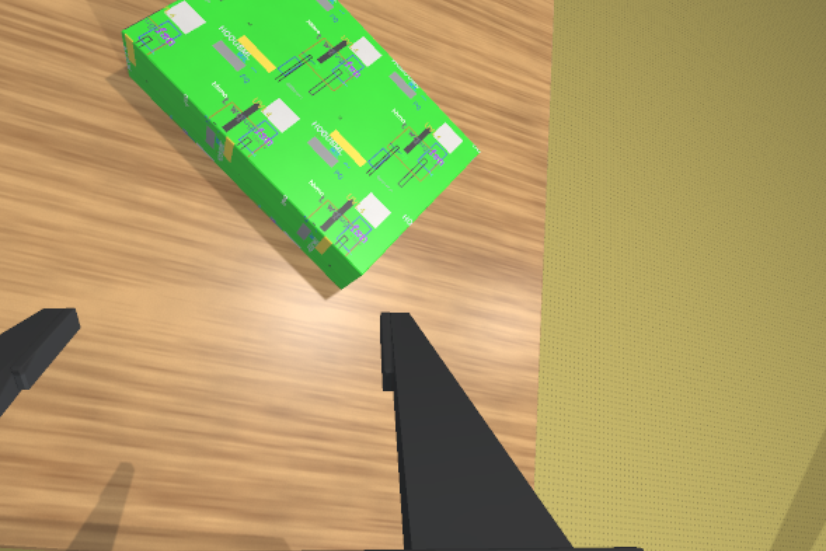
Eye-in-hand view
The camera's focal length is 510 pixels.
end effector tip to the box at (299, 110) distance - 0.275 m
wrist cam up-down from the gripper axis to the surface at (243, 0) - 0.060 m up
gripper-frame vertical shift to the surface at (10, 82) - 0.010 m up
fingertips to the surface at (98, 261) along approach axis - 0.210 m
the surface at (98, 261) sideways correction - 0.150 m left
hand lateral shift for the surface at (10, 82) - 0.215 m left
